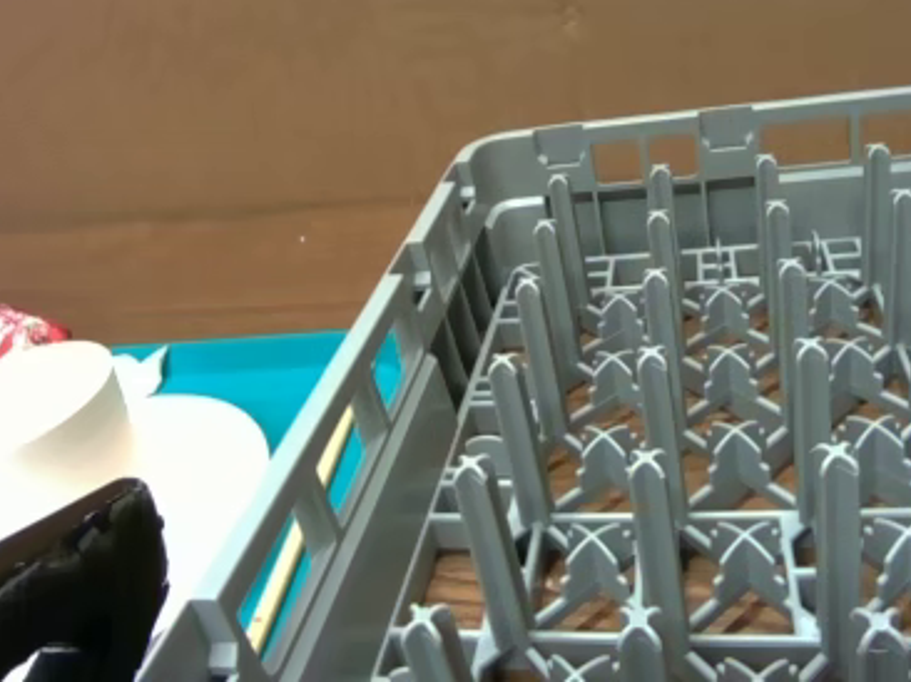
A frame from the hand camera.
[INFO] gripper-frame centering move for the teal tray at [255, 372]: 17.1 centimeters left; 20.1 centimeters down
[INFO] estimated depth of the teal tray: 47.3 centimeters
